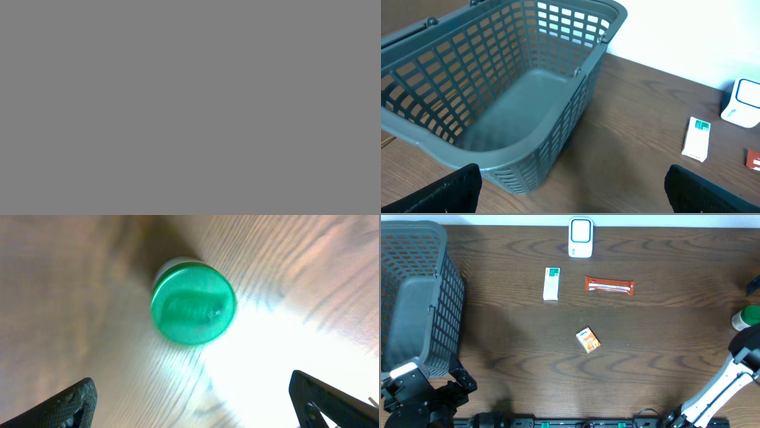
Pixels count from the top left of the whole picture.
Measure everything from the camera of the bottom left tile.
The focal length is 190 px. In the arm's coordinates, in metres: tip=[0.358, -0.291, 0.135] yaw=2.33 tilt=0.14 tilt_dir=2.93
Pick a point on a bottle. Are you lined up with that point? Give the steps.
Bottle: at (192, 303)
Going straight down, the gripper lands at: (178, 335)
Offset right in the image ~ 0.011 m
Offset up in the image ~ 0.026 m
Image right, in the arm's axes = (cos(yaw), sin(yaw)) = (cos(2.33), sin(2.33)) = (-0.688, 0.725)
Image up, in the arm's axes = (-sin(yaw), cos(yaw)) = (-0.725, -0.688)
Move = offset right * image right + offset up * image up = 0.011 * (-0.688, 0.725) + 0.026 * (-0.725, -0.688) = (-0.026, -0.010) m
New position = tip + move = (0.358, -0.291) + (-0.026, -0.010) = (0.332, -0.301) m
Length of the move = sqrt((-0.026)**2 + (-0.010)**2) = 0.028 m
Lined up (within 0.02 m)? 0.028 >= 0.02, so no
